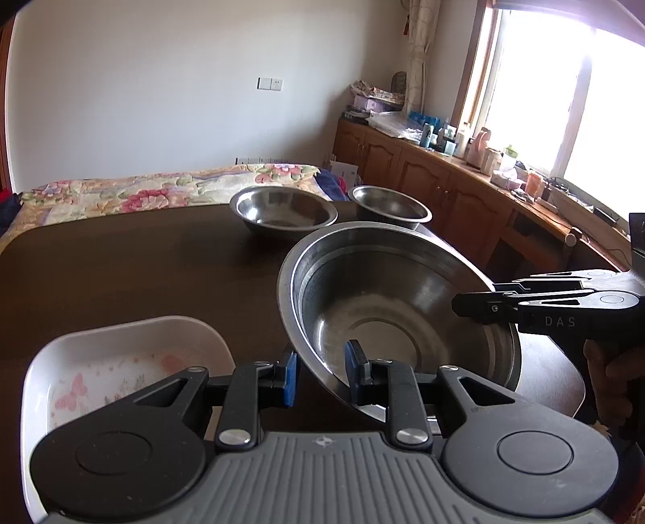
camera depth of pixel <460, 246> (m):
1.35
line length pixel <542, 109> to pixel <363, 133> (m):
1.20
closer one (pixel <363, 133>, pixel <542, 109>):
pixel <542, 109>
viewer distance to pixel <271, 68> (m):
1.63
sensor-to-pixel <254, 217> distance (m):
0.38
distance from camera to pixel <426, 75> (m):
1.67
